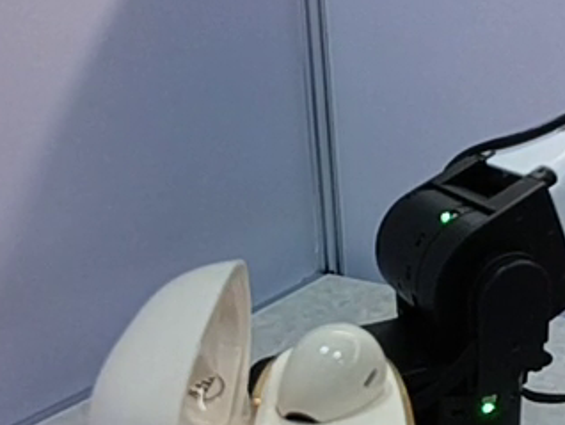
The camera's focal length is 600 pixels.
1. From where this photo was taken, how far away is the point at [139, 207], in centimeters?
74.3 centimeters
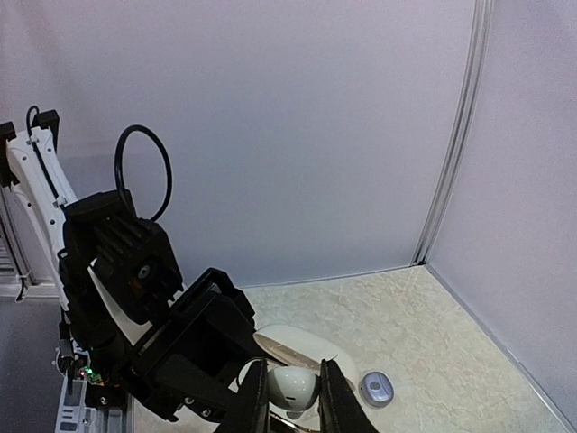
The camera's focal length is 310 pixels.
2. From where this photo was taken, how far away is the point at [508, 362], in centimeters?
48.1 centimeters
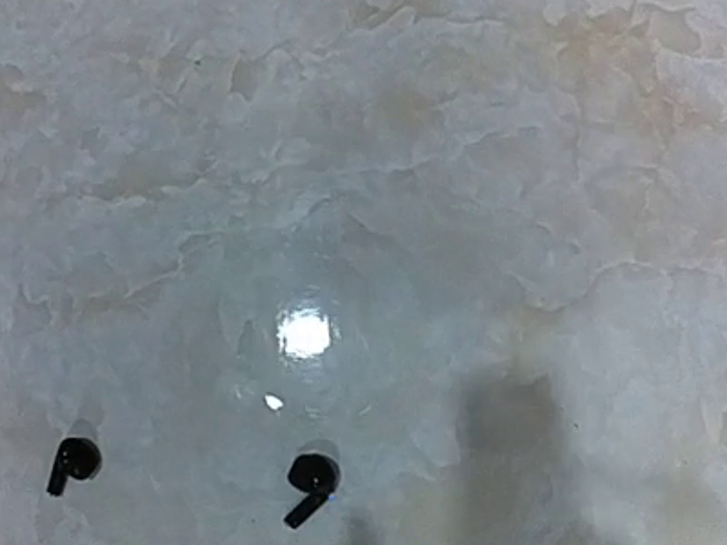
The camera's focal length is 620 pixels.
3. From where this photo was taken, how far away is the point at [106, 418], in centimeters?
23.9 centimeters
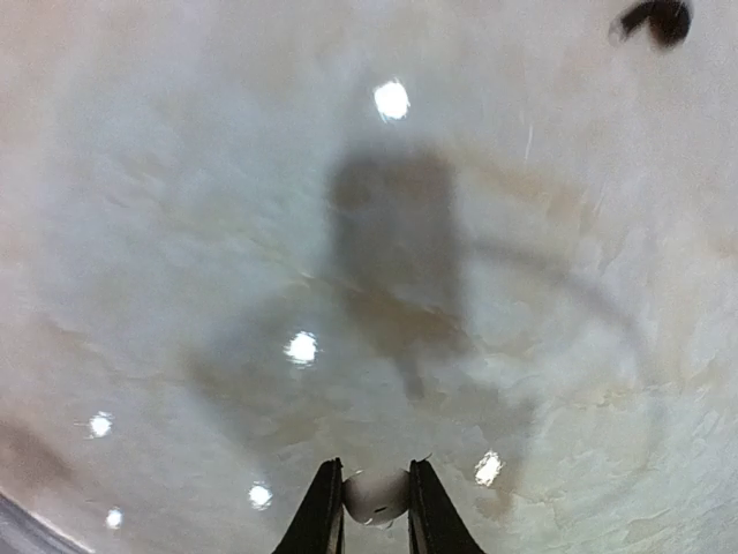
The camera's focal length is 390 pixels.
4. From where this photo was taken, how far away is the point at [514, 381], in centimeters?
12.9 centimeters
